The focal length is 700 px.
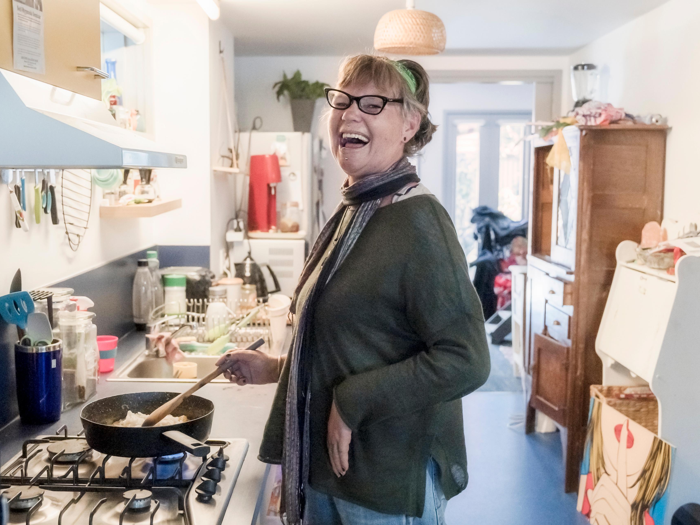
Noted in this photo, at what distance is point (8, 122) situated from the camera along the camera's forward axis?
1051mm

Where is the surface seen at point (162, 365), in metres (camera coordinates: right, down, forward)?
(-0.62, 0.34, 2.29)

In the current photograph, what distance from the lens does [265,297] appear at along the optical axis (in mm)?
3982

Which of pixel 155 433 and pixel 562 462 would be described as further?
pixel 562 462

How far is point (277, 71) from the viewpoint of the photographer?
5.48m

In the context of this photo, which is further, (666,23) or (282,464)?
(666,23)

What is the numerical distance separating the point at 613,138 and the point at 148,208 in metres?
2.23

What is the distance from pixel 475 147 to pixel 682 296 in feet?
18.7

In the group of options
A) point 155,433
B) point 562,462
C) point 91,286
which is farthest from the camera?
point 562,462

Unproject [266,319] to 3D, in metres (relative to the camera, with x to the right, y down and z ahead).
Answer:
(-0.34, 0.24, 2.86)

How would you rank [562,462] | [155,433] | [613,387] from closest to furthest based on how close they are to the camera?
[155,433]
[613,387]
[562,462]

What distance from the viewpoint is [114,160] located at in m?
1.11

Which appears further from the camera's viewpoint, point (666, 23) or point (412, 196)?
point (666, 23)

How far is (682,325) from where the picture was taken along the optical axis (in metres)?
2.69

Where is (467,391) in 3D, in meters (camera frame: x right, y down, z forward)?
(0.21, 0.23, 1.24)

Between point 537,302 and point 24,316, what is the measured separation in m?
2.98

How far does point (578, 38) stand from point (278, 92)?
214 cm

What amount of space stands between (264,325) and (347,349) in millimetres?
1678

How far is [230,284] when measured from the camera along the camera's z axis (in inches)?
130

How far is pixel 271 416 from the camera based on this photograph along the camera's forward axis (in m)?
1.43

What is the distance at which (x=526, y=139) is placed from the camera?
4.30 metres

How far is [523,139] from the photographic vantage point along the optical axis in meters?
4.22

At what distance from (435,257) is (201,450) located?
0.54 meters
